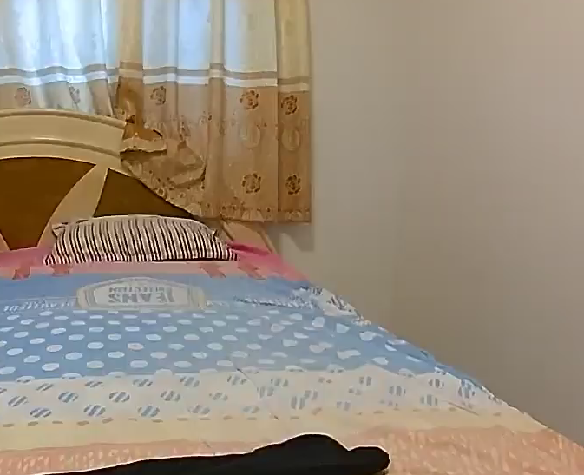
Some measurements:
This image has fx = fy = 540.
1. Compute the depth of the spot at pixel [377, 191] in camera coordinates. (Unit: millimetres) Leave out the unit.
2465
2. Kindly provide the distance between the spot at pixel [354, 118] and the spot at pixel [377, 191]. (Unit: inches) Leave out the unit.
13.5
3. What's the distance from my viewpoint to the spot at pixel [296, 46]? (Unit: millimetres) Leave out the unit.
2244
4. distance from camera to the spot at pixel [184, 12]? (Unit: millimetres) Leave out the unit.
2089
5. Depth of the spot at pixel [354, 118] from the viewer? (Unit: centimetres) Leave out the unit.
240.2
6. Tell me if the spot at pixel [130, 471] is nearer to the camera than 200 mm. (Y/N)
N.
